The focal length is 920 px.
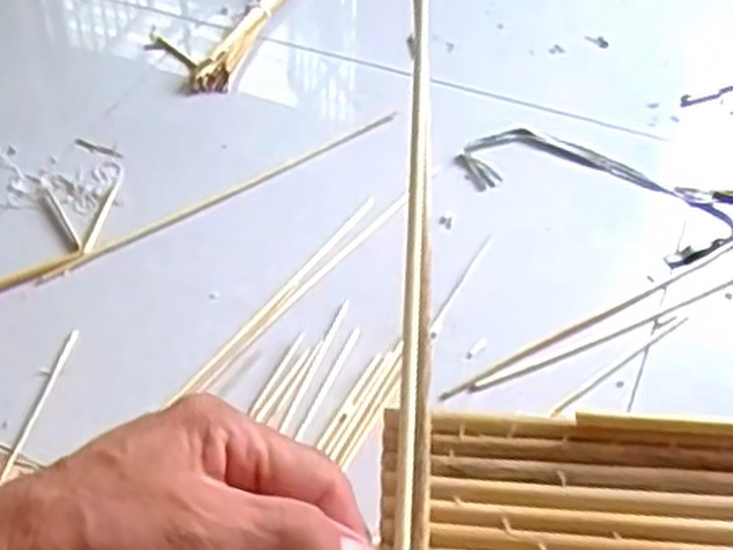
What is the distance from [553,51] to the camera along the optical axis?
1.380m

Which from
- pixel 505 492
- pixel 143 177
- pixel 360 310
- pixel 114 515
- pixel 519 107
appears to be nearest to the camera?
pixel 114 515

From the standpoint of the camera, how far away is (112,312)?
101.9cm

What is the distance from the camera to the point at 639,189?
1179mm

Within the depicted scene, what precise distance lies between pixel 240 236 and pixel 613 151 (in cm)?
50.2

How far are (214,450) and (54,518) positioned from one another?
53 millimetres

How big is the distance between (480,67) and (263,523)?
1.161m

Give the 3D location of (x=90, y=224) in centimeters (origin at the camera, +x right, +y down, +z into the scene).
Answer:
(-33.9, -6.1, 109.8)

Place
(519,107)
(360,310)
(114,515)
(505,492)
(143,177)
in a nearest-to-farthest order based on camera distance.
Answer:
(114,515) < (505,492) < (360,310) < (143,177) < (519,107)

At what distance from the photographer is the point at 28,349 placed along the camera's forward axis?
974 millimetres

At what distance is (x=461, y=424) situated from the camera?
1.025 ft

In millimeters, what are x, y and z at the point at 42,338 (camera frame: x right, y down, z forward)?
(-356, 70, 985)

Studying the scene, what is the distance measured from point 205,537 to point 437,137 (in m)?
1.020

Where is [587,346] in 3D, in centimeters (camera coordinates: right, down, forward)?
(23.4, 7.6, 101.6)

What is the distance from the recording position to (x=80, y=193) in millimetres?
1137

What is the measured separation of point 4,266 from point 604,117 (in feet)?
2.650

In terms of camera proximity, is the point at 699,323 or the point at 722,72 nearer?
the point at 699,323

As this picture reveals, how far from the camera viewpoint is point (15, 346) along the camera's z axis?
3.194 feet

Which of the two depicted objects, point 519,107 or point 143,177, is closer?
point 143,177

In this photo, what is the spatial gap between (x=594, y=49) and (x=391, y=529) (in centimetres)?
121.8

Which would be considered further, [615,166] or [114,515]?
[615,166]

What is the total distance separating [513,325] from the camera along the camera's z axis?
1.025 m

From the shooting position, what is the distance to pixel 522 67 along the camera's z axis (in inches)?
53.10
